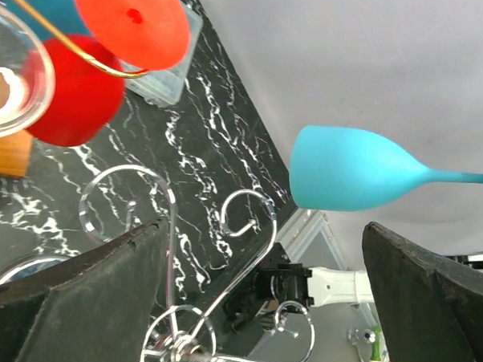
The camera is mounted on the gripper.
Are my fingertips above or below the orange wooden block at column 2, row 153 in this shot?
below
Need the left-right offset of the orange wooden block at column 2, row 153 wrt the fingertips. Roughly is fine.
0.33 m left
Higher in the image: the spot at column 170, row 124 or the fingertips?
the spot at column 170, row 124
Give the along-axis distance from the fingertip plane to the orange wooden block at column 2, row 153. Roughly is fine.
0.22 m
